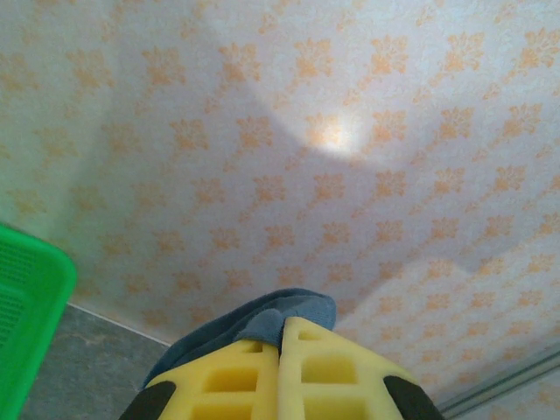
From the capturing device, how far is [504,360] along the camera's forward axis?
2.629 ft

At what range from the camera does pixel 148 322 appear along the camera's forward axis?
69.1cm

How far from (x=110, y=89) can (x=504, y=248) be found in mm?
684

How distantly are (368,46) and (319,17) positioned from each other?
7.1 centimetres

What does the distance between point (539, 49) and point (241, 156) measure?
0.408m

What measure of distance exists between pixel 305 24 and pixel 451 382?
2.905ft

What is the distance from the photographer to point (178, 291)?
64.8cm

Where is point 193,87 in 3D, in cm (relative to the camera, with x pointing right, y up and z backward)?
(-10.6, 15.9, -44.5)

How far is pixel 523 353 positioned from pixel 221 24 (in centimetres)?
92.3

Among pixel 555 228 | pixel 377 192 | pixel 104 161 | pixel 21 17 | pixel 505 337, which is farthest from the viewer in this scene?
pixel 505 337

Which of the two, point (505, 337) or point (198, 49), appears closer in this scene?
point (198, 49)

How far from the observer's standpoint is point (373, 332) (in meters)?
0.733

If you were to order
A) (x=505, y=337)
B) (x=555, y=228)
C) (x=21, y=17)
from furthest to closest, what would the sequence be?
1. (x=505, y=337)
2. (x=555, y=228)
3. (x=21, y=17)

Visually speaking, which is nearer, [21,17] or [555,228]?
[21,17]

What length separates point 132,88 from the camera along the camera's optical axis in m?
0.443

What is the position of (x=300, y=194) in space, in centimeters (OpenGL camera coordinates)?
(3.9, 2.5, -53.9)

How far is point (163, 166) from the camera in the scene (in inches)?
19.85

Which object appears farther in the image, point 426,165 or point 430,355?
point 430,355

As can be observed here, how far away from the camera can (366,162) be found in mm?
511

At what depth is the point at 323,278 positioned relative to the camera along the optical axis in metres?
0.642

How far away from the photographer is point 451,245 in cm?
60.5

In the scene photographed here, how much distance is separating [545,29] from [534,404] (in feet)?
2.569

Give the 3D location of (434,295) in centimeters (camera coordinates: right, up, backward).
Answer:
(31.3, -16.7, -67.5)
